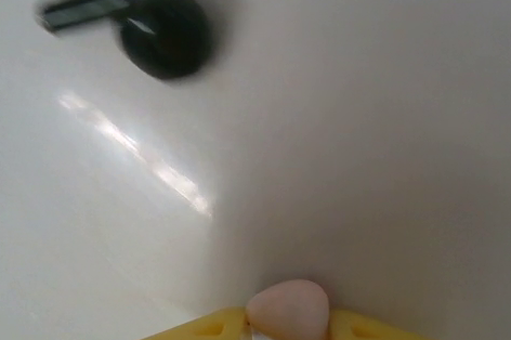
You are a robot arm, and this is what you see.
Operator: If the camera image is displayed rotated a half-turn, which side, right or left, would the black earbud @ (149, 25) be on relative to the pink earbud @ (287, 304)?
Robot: Right
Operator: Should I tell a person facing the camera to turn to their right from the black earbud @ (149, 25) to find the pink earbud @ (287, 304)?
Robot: No
